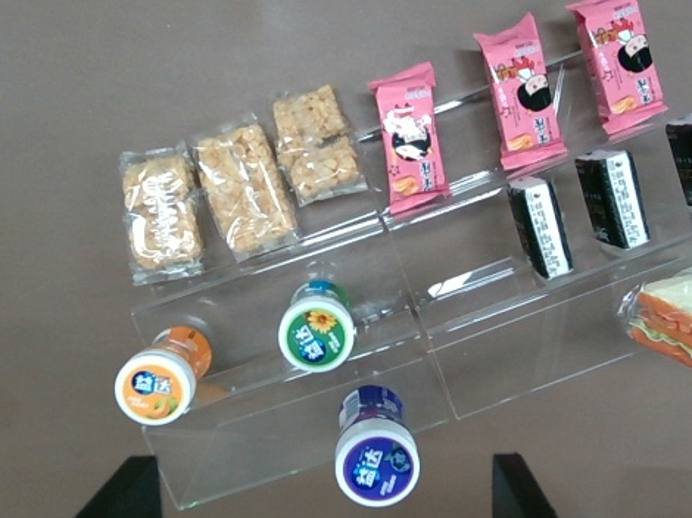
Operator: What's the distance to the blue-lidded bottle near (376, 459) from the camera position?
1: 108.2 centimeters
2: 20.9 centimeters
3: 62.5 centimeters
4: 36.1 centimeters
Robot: 4
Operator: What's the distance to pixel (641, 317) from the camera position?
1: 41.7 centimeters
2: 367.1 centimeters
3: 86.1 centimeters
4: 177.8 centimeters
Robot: 1
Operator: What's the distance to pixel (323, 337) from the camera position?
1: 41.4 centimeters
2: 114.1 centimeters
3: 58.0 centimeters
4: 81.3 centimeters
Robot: 1
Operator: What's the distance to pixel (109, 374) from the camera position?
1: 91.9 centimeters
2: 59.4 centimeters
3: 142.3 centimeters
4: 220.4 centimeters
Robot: 2
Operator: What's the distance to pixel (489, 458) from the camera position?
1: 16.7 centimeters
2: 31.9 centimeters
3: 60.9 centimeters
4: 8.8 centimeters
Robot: 3
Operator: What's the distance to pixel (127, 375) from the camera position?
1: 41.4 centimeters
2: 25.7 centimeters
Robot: 1
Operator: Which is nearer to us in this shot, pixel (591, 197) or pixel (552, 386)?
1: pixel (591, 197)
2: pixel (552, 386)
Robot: 1
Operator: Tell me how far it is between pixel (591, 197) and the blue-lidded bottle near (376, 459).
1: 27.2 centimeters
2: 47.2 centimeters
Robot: 1
